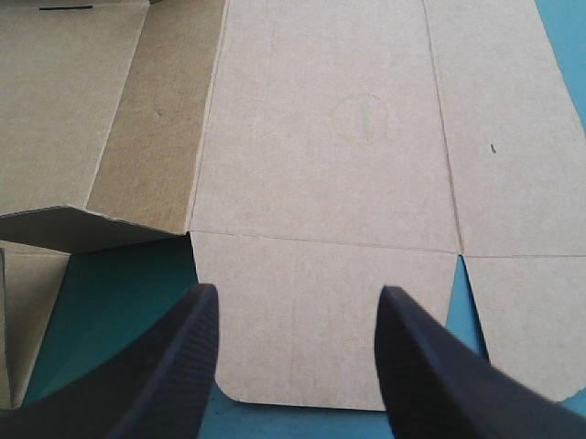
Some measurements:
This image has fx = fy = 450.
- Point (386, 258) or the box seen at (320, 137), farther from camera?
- The box seen at (320, 137)
